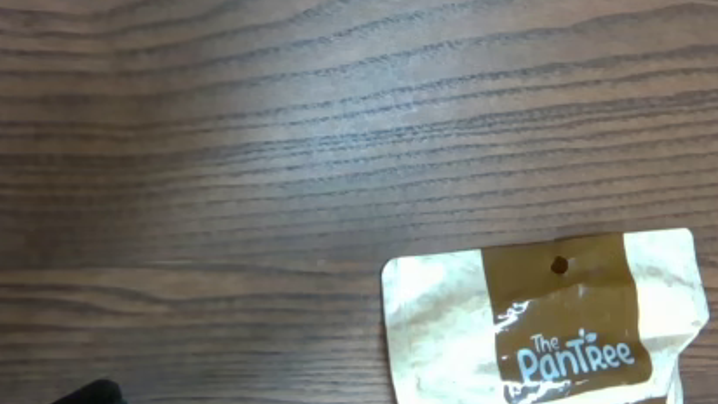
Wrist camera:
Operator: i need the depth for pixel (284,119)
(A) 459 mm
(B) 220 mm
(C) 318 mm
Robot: (B)
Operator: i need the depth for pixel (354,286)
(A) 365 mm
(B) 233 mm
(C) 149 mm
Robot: (B)
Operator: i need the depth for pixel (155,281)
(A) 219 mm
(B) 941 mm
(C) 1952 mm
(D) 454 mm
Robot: (A)
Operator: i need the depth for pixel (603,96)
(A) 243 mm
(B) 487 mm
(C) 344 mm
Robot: (A)
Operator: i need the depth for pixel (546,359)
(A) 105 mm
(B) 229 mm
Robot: (B)
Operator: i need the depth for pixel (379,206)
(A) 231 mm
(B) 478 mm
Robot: (A)
